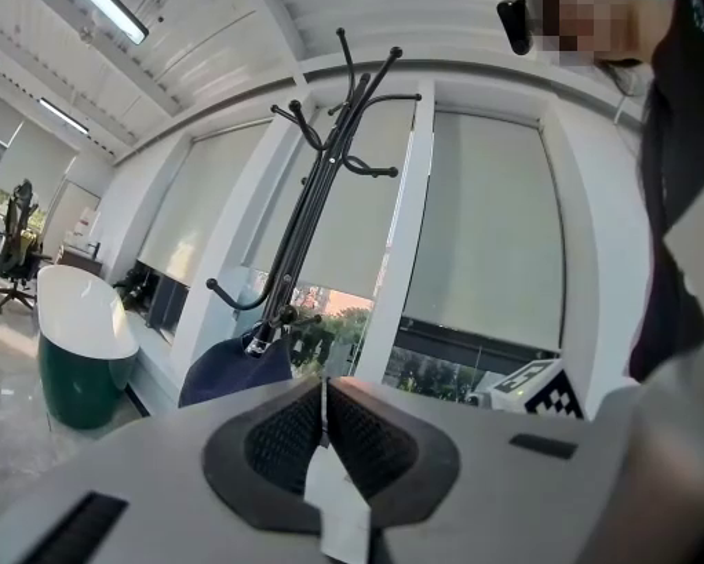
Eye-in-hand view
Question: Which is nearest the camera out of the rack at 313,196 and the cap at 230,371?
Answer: cap

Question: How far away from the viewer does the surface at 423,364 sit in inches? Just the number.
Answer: 36.2

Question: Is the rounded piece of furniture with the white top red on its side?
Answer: No, its side is green.

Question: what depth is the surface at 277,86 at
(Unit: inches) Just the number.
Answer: 53.6

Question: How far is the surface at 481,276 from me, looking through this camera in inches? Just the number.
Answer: 34.8

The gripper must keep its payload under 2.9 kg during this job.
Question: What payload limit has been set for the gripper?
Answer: 2.9 kg

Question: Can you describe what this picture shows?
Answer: A wide-angle view from a gripper shows a bright room with tall windows and lowered blinds, furniture off to one side, and part of a person at the edge.

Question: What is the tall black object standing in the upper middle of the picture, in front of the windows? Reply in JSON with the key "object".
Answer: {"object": "coat rack"}

